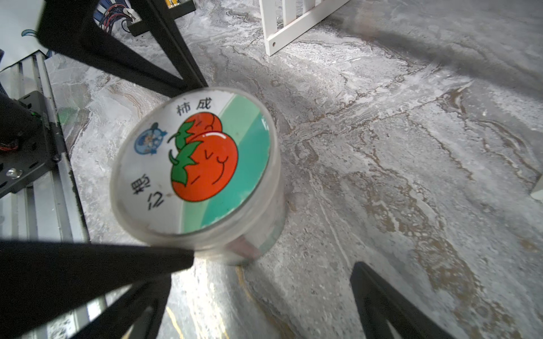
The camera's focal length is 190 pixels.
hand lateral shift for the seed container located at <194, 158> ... 35 millimetres left
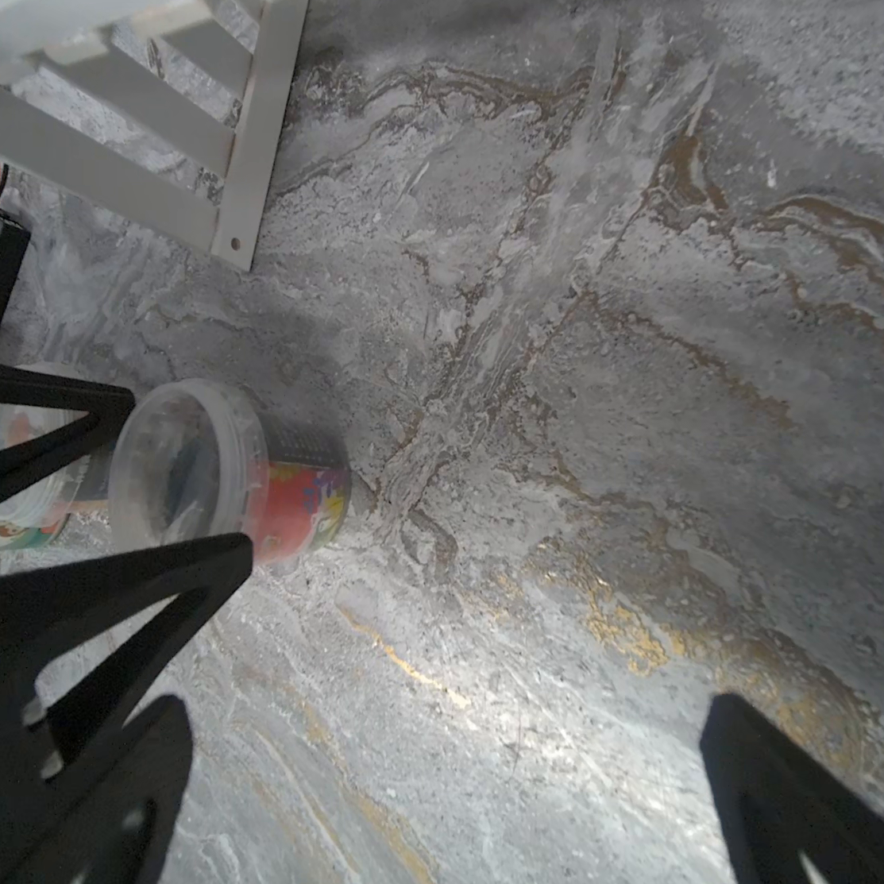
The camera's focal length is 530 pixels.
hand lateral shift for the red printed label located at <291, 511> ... 62 millimetres left
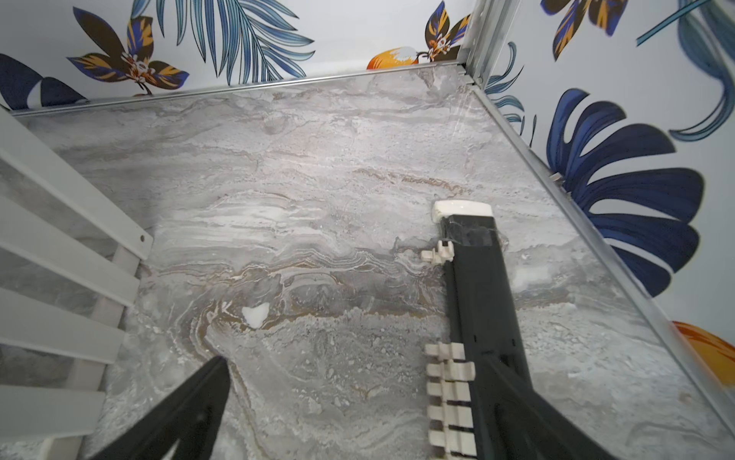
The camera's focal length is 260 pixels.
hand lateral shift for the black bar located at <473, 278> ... 89 millimetres right
